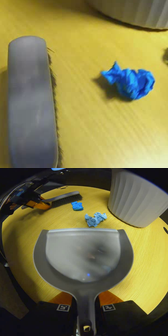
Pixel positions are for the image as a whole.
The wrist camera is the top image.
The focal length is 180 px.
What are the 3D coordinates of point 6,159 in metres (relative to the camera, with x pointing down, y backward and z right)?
(0.079, -0.139, -0.069)

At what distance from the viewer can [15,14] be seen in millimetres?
253

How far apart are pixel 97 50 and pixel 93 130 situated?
111mm

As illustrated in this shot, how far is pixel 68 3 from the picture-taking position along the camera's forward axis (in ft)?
0.906

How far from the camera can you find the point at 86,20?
253 millimetres

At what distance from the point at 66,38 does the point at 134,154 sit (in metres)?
0.173

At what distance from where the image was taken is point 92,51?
0.714 feet

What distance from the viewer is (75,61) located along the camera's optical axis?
8.13 inches

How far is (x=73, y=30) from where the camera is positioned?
0.237 meters

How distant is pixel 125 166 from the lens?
0.149 metres

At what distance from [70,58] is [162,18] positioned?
157 mm

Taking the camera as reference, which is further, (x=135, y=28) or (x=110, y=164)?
(x=135, y=28)

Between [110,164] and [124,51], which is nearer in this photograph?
[110,164]

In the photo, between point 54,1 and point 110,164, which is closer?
point 110,164

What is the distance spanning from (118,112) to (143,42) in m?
0.127

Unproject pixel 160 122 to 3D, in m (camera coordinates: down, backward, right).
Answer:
(0.042, -0.180, 0.086)

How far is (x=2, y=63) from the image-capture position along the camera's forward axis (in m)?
0.198
